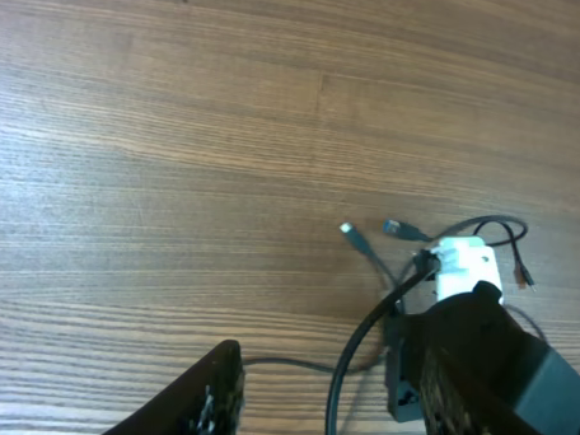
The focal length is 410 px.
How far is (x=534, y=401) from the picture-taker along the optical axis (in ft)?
0.49

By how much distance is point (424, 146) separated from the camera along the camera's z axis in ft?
1.31

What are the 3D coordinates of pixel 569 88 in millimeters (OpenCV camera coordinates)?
(318, -148, 434)

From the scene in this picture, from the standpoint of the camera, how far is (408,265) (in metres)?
0.39

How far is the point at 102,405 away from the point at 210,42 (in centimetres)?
31.1

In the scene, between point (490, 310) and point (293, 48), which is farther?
point (293, 48)

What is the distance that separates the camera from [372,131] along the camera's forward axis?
38.9 cm

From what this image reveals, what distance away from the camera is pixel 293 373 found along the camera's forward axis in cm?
36.9

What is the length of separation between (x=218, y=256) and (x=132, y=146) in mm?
113

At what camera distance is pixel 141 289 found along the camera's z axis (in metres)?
0.35

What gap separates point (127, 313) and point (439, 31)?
0.39 m

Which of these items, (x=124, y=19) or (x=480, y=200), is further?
(x=480, y=200)

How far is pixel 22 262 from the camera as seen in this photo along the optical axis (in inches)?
13.25

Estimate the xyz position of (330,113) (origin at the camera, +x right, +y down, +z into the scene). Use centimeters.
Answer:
(3.8, -9.6, 38.3)

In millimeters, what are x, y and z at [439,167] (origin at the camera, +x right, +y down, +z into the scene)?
(151, -51, 401)

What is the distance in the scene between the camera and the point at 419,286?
392 millimetres

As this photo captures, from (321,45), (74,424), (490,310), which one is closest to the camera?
(490,310)

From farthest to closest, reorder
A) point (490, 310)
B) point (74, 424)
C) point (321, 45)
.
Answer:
point (321, 45)
point (74, 424)
point (490, 310)

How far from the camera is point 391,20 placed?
398 millimetres

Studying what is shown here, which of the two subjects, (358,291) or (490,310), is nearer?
(490,310)

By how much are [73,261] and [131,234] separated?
47 millimetres

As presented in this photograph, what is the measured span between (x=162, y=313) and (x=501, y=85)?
402mm

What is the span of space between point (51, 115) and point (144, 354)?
0.20m
